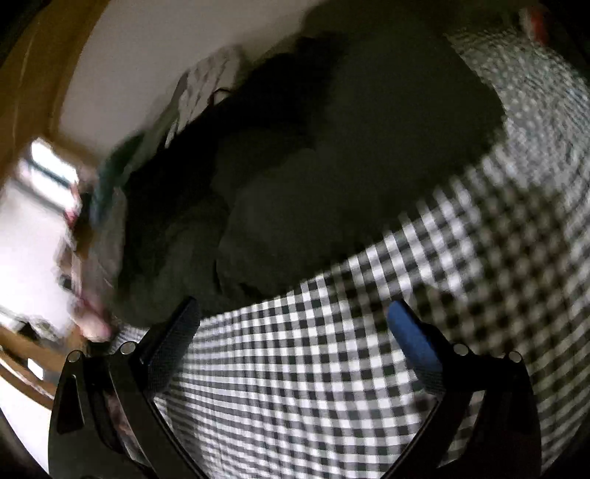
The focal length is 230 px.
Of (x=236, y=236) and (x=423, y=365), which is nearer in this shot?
(x=423, y=365)

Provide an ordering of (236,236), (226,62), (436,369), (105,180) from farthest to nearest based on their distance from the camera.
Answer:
(105,180) → (226,62) → (236,236) → (436,369)

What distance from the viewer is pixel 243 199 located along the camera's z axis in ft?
0.65

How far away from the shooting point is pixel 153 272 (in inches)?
10.86

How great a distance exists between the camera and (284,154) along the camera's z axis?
19.1cm

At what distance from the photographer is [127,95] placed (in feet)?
2.29

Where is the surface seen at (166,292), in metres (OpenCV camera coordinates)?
(-0.154, 0.064, 0.242)

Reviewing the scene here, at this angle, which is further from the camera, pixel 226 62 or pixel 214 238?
pixel 226 62

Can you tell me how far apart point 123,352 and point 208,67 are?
0.75 m

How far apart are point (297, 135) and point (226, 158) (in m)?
0.09

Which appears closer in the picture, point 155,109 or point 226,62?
point 226,62

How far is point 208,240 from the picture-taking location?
217 mm

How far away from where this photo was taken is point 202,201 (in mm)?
246

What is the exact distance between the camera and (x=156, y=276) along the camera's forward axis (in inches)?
10.56

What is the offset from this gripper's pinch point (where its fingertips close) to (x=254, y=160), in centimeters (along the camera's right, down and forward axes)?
(-4.0, -11.3, 8.3)

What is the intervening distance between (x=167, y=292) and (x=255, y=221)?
15.5 centimetres

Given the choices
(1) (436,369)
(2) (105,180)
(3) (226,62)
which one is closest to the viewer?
(1) (436,369)

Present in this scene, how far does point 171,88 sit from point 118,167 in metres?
0.42

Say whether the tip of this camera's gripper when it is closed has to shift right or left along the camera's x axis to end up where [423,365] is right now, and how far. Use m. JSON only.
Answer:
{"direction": "right", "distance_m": 0.050}

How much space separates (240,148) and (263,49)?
2.481 ft

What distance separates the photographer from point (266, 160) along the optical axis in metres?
0.20

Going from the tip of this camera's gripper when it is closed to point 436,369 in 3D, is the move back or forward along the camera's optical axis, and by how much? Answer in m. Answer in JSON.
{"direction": "back", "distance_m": 0.069}

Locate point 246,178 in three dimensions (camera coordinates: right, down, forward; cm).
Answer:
(-4.5, -5.7, 20.9)

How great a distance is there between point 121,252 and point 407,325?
61.2 centimetres

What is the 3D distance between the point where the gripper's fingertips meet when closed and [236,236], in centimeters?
8.9

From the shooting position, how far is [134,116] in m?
0.81

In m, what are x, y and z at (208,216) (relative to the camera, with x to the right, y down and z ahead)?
(-0.091, -0.024, 0.231)
